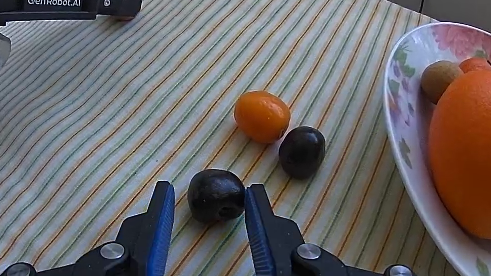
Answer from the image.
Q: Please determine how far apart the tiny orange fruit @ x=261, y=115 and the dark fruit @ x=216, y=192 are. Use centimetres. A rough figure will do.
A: 4
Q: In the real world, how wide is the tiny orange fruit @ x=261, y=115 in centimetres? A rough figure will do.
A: 3
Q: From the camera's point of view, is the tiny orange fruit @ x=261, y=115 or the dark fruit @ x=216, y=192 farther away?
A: tiny orange fruit
